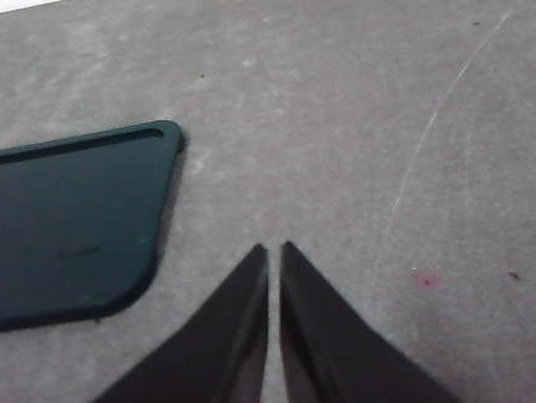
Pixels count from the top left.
The dark flat tray located at (15,227): nearer than 5 in to the end effector's fingertips?
Answer:
No
